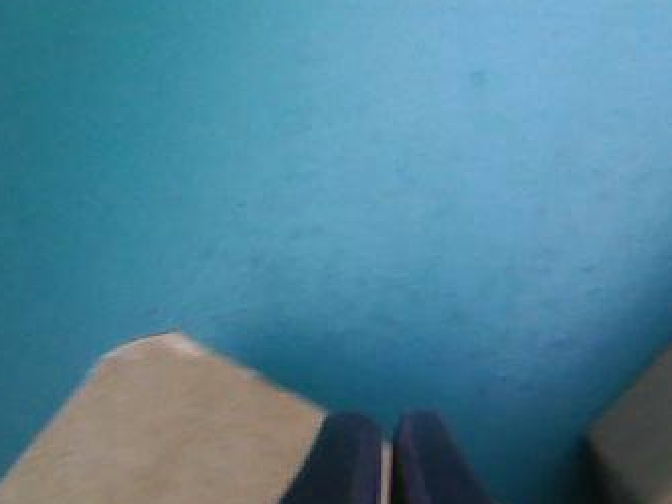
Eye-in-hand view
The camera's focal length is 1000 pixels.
Let me know whether the spot at pixel (120, 227) is farther from the camera than 6 inches. (yes/no) -> yes
From where this photo was taken, how far away is the spot at pixel (393, 169)? Answer in a sentence. -> The spot at pixel (393, 169) has a depth from the camera of 11.2 inches.
If you measured straight from the spot at pixel (393, 169) to the spot at pixel (158, 227) with a ruler, what would you get? Answer in a sentence. -> As the crow flies, the spot at pixel (393, 169) to the spot at pixel (158, 227) is 2.7 inches.
depth from camera for the spot at pixel (314, 233)
Answer in a sentence. -> Along the camera's viewing axis, the spot at pixel (314, 233) is 11.2 inches out.
How far is the spot at pixel (262, 217) from where the picture was taken? Answer in a sentence. -> The distance between the lens and the spot at pixel (262, 217) is 11.3 inches.
From the camera's point of view, is the spot at pixel (158, 227) more than 23 inches away? (yes/no) -> no
Taking depth into account, what's the distance between the spot at pixel (262, 217) and the spot at pixel (502, 185)? Answer in a sentence. -> The distance of the spot at pixel (262, 217) from the spot at pixel (502, 185) is about 2.7 inches.
From the camera, how far is the spot at pixel (502, 185)? Tell me briefly. -> The spot at pixel (502, 185) sits 11.0 inches from the camera.
